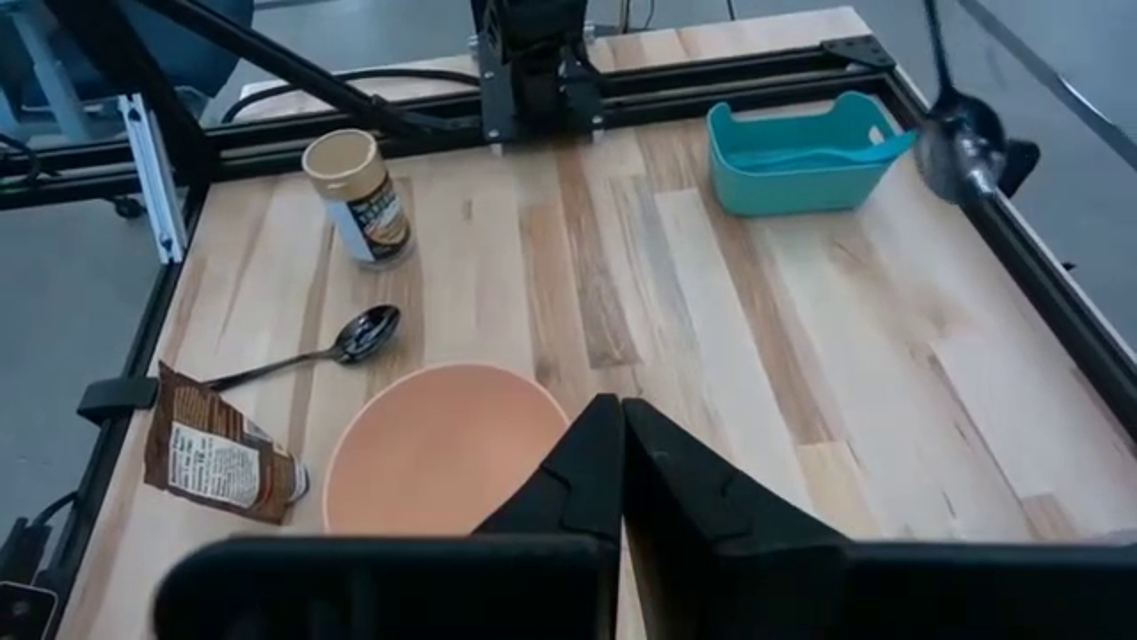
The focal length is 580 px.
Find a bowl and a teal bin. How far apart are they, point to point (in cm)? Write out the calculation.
Bowl: pixel (448, 441), depth ≈ 39.6 cm
Teal bin: pixel (784, 150), depth ≈ 56.1 cm
Gap in the image plane ≈ 38.5 cm
Depth gap = 56.1 - 39.6 = 16.5 cm
Straight-line distance = √(gap in the image plane² + depth gap²) = √(38.5² + 16.5²) = 41.9 cm
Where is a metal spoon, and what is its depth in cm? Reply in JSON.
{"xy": [368, 329], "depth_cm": 46.1}
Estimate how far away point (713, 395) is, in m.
0.432
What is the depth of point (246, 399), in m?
0.454
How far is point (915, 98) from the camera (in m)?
0.589
